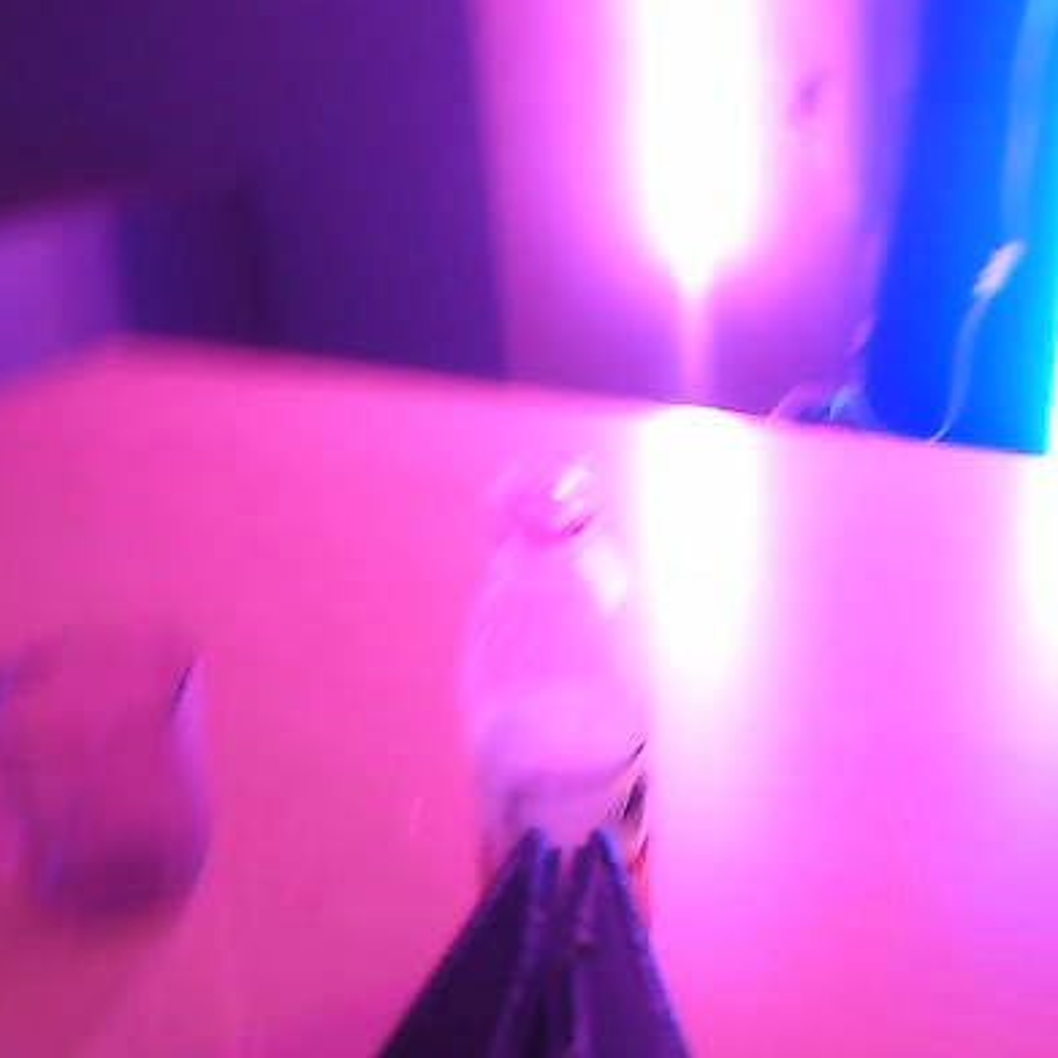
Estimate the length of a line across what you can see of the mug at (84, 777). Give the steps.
Physical size ≈ 11.3 cm
Edges: (76, 635), (93, 911)
Size in the image = √((93 − 76)² + (911 − 635)²) = 277 px
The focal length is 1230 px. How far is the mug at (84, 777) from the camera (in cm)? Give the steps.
Distance from the camera = focal length × physical size / size in the image = 1230 × 11.3 / 277 = 50.2 cm
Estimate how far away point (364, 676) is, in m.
0.700
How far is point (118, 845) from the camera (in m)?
0.500
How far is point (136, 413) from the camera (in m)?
1.083
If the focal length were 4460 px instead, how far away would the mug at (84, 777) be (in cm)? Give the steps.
Distance from the camera = focal length × physical size / size in the image = 4460 × 11.3 / 277 = 181.9 cm
